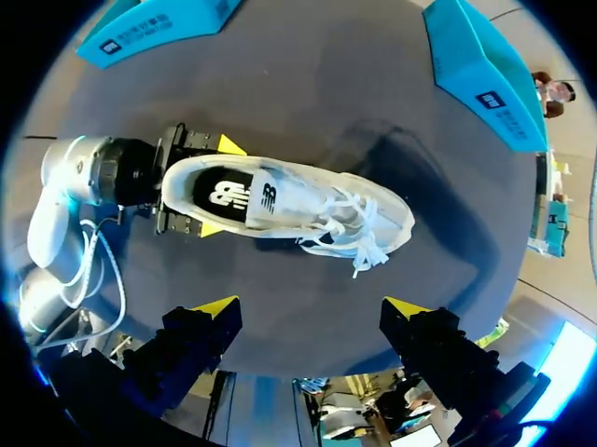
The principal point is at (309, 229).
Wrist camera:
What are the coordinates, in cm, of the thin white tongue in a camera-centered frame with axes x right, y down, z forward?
(-2.6, -2.2, 16.2)

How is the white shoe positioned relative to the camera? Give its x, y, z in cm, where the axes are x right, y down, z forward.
(-10.3, -4.4, 20.6)

